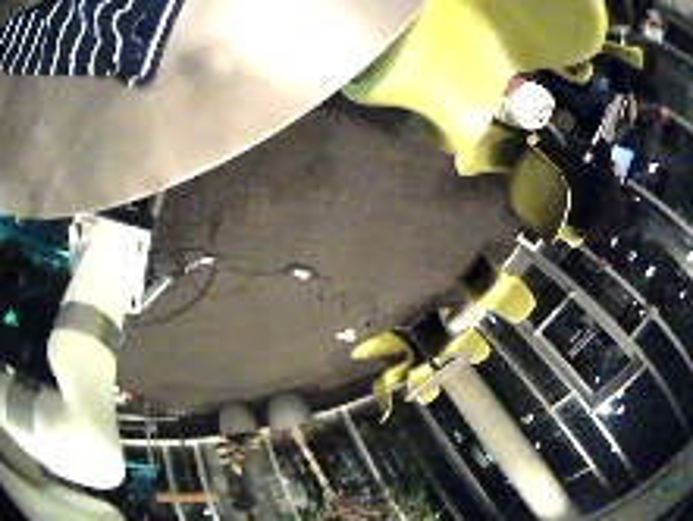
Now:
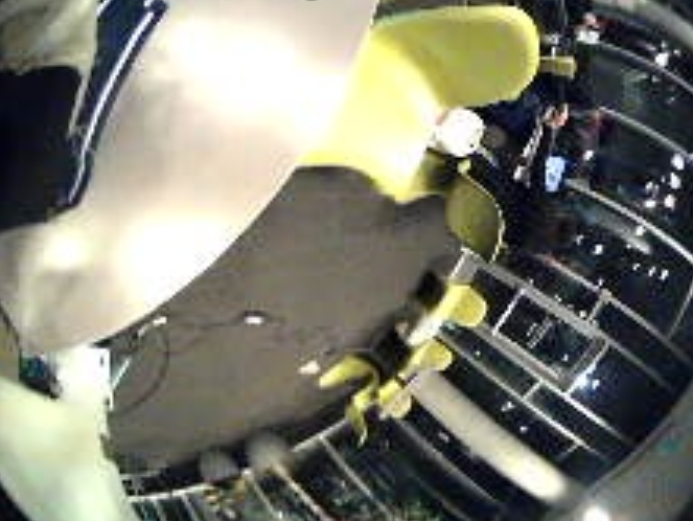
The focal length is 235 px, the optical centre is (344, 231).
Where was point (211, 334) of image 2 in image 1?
[256, 283]
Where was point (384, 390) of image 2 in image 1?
[415, 373]
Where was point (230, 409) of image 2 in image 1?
[262, 364]
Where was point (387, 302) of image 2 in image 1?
[435, 282]
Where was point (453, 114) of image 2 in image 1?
[523, 87]
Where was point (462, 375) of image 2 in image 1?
[495, 372]
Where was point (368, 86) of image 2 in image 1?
[443, 31]
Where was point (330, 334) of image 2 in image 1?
[373, 304]
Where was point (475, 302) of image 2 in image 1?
[523, 296]
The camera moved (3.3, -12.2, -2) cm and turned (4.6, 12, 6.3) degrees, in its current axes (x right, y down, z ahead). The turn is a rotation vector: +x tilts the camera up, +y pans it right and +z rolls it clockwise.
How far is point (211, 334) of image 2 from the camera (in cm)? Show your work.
Same point in image 1: (256, 283)
Lens distortion: too large to triangulate
Depth ≈ 118.7 cm
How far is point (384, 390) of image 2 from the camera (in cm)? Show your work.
Same point in image 1: (415, 373)
Lens distortion: too large to triangulate
Depth ≈ 269.7 cm
